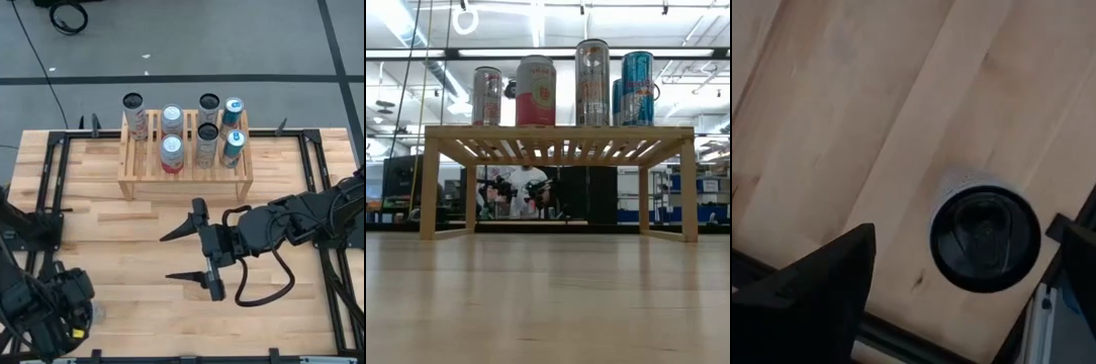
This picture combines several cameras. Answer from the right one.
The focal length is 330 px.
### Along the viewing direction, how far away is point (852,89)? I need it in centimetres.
31.0 cm

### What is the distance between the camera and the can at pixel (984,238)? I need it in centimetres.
16.4 cm

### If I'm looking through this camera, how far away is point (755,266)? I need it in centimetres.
33.1 cm

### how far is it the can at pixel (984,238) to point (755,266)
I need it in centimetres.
25.8 cm

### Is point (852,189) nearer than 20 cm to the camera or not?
No

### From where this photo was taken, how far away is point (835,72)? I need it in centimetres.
30.9 cm

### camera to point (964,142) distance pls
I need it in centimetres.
30.8 cm

